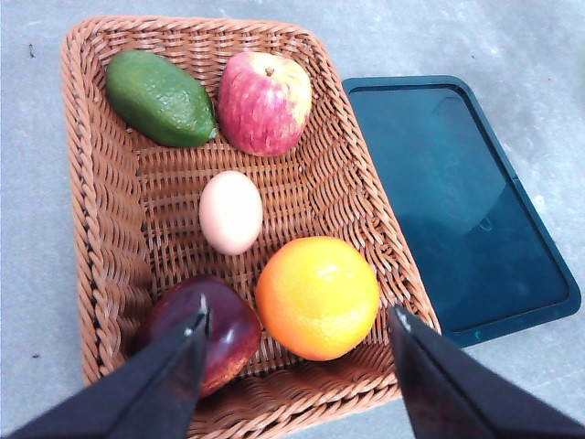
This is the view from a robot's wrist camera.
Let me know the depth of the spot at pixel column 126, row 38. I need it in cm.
31.0
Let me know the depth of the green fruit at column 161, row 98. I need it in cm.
28.6
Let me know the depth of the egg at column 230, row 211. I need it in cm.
27.1
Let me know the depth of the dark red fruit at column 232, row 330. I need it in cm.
22.1
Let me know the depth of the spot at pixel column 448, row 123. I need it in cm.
43.9
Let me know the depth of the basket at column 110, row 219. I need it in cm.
25.1
